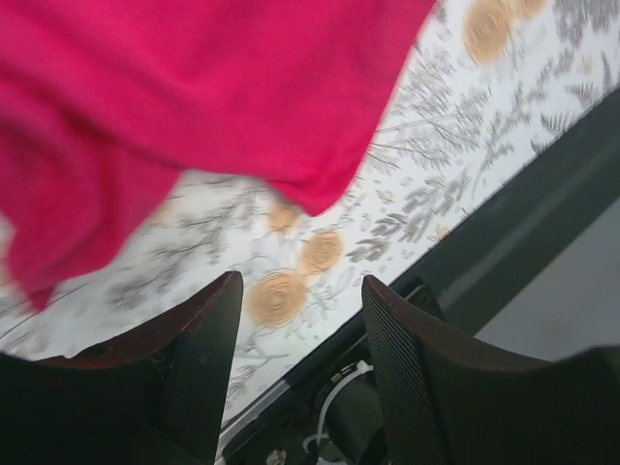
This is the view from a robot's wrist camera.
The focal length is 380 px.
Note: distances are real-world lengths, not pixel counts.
- If I drew a straight line from the point at <257, 186> to the point at <414, 331>, how long would it be? No need to be exact.
- Just about 14 centimeters.
- What's the front-to-back distance from the point at <414, 331> to the point at <57, 76>, relative to the camera? No need to be exact.
- It's 5 centimeters farther away.
- What depth does the camera see the point at <257, 186> at? No need to be exact.
- Roughly 21 centimeters.
- Camera-to-point at <127, 157> range? No need to be exact.
- Somewhere near 15 centimeters.
- i need the depth for the point at <324, 401>
No need to be exact.
- Its depth is about 26 centimeters.
- Find the depth of the point at <502, 45>. No need to be exact.
- It's roughly 25 centimeters from the lens.
